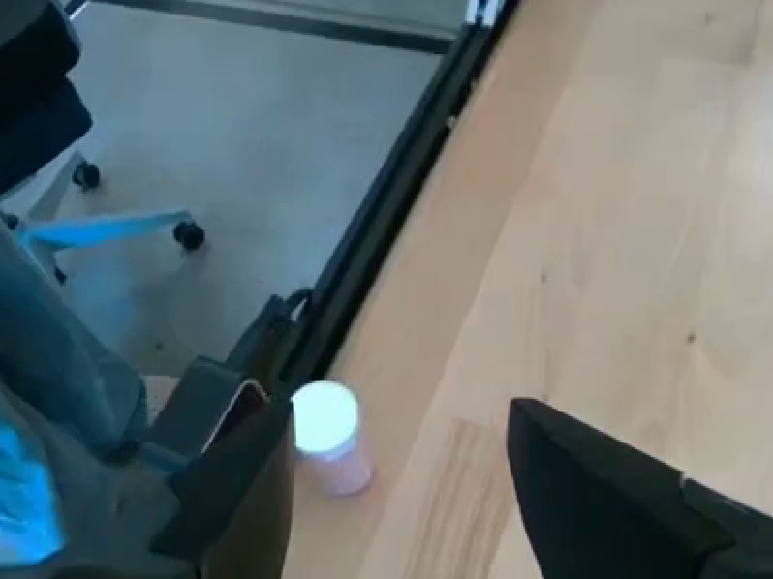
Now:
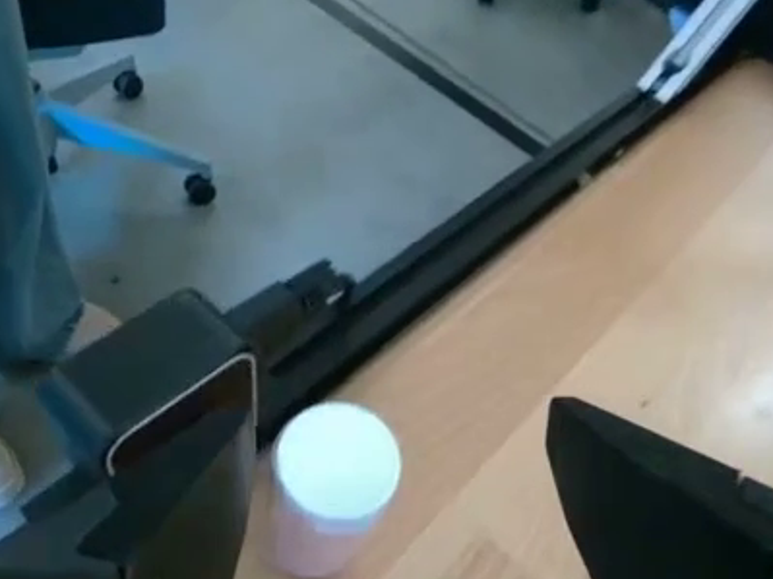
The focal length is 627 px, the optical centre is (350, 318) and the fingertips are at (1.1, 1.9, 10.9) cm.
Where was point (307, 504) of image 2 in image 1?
[327, 455]
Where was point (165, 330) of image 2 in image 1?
[193, 392]
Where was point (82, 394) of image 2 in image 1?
[167, 448]
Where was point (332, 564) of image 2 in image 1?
[362, 480]
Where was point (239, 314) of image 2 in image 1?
[234, 358]
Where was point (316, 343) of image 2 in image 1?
[301, 344]
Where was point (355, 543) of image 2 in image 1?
[372, 463]
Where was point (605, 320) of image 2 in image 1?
[497, 228]
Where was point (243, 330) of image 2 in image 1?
[239, 367]
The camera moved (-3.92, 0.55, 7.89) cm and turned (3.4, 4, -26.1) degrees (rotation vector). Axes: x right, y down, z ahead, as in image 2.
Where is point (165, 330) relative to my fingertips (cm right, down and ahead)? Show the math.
Same point in image 1: (193, 392)
Lens distortion: small
With the camera's turn undone = (193, 392) rotated by (-3.4, -4, 26.1) degrees = (120, 342)
Parallax in x = 120 - 165 = -45 px
Pixels from centre = 120 - 350 = -230 px
Depth = (focal length * move right - pixels from centre * move ahead) / parallax = (627 * (-3.92) - (-230) * 7.89) / (-45) = (-2457.84 - (-1814.7)) / (-45) = -643.14 / (-45) = 14.3 cm
Right of the camera = (x - centre x) * depth / focal length = (165 - 350) * 14.3 / 627 = -4.2 cm
Down from the camera = (y - centre y) * depth / focal length = (330 - 318) * 14.3 / 627 = 0.3 cm
Offset = (right, down, depth) - fingertips = (-4.2, 0.3, 14.3) - (1.1, 1.9, 10.9) = (-5.3, -1.6, 3.4) cm
Would the fingertips close on that exact spot? no
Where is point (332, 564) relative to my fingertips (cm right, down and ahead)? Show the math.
Same point in image 1: (362, 480)
Lens distortion: small
With the camera's turn undone = (362, 480) rotated by (-3.4, -4, 26.1) degrees = (237, 499)
Parallax in x = 237 - 332 = -95 px
Pixels from centre = 237 - 350 = -113 px
Depth = (focal length * move right - pixels from centre * move ahead) / parallax = (627 * (-3.92) - (-113) * 7.89) / (-95) = (-2457.84 - (-891.57)) / (-95) = -1566.27 / (-95) = 16.5 cm
Right of the camera = (x - centre x) * depth / focal length = (332 - 350) * 16.5 / 627 = -0.5 cm
Down from the camera = (y - centre y) * depth / focal length = (564 - 318) * 16.5 / 627 = 6.5 cm
Offset = (right, down, depth) - fingertips = (-0.5, 6.5, 16.5) - (1.1, 1.9, 10.9) = (-1.6, 4.6, 5.6) cm
Would the fingertips close on that exact spot? no
